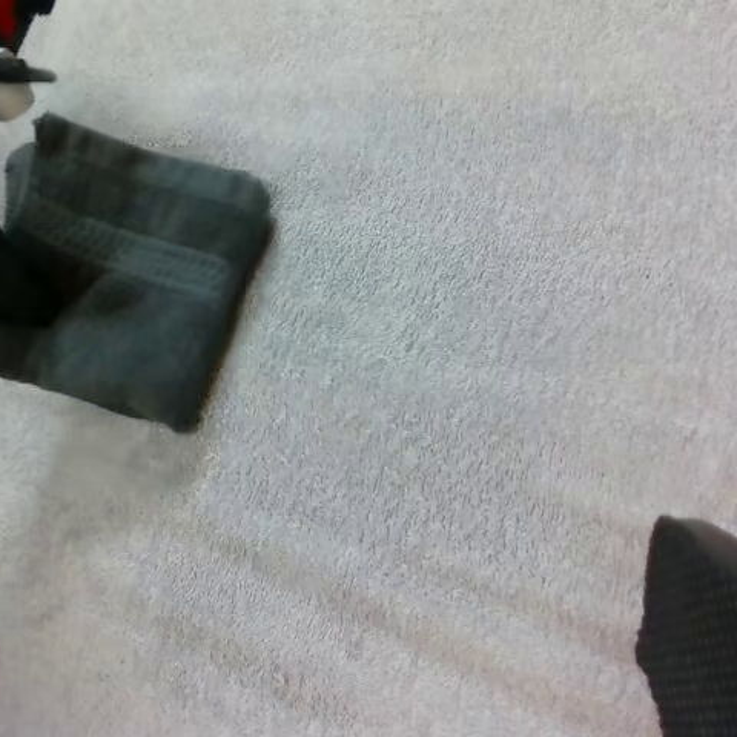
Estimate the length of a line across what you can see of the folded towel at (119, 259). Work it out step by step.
Actual size ≈ 15.6 cm
Endpoints: (77, 398), (153, 151)
Size in pixels = √((153 − 77)² + (398 − 151)²) = 258 px
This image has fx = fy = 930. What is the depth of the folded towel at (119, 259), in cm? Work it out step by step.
Depth = focal length × actual size ÷ size in pixels = 930 × 15.6 ÷ 258 = 56.2 cm
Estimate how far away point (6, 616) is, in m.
0.54
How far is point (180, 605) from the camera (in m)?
0.48
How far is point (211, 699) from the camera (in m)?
0.45
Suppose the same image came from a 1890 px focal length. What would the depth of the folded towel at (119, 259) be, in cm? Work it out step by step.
Depth = focal length × actual size ÷ size in pixels = 1890 × 15.6 ÷ 258 = 114.3 cm
